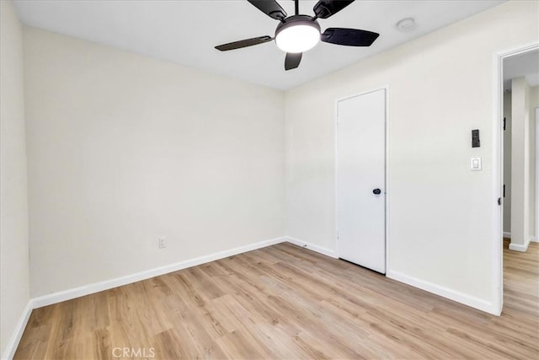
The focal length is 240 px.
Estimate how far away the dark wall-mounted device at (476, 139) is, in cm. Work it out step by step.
Edges: (475, 129), (476, 147)
Physical size ≈ 16.0 cm
Size in pixels = √((476 - 475)² + (147 - 129)²) = 18 px
Depth = focal length × physical size / size in pixels = 240 × 16.0 / 18 = 213.3 cm
